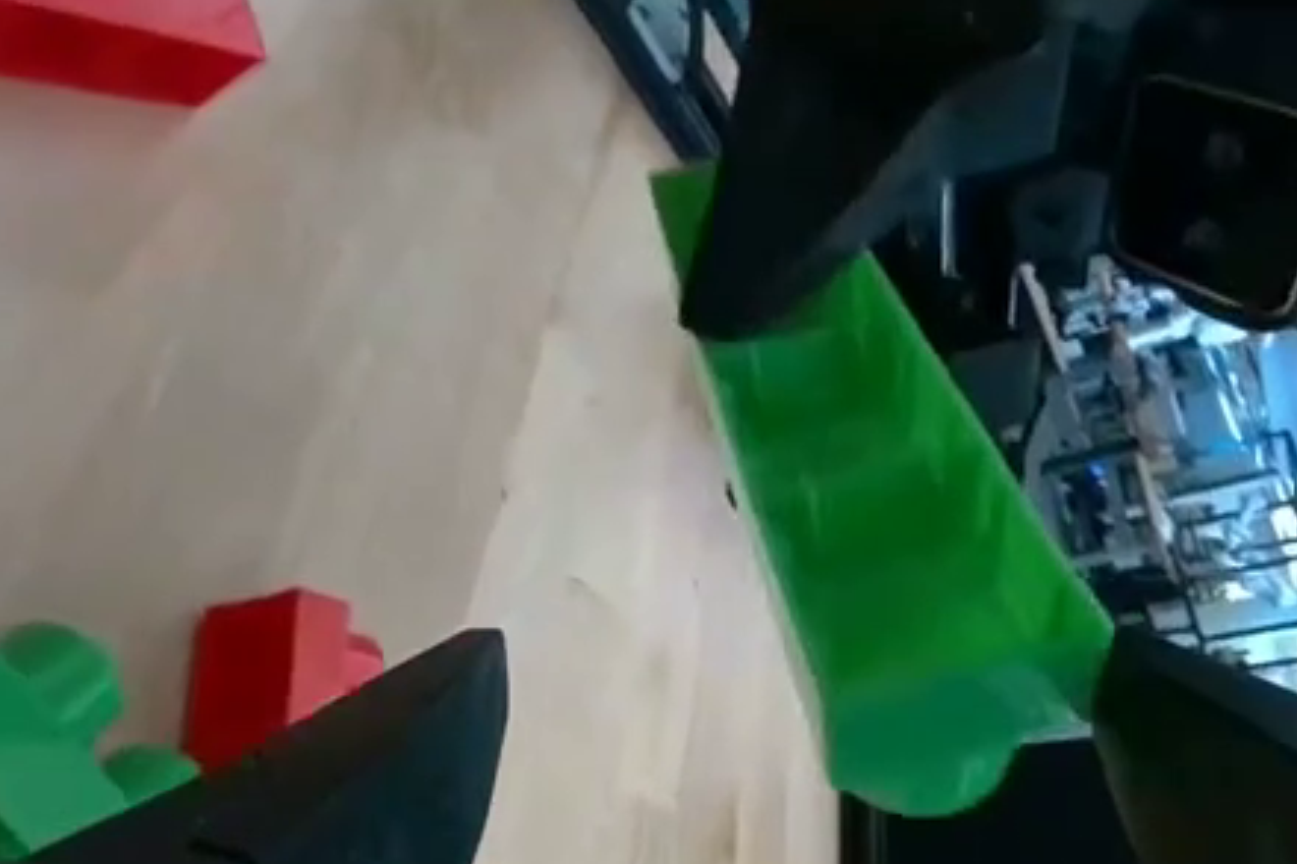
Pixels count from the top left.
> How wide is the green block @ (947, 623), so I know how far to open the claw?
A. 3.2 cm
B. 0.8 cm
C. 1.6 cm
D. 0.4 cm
A. 3.2 cm
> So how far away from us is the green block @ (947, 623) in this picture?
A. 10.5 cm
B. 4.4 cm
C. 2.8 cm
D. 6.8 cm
A. 10.5 cm
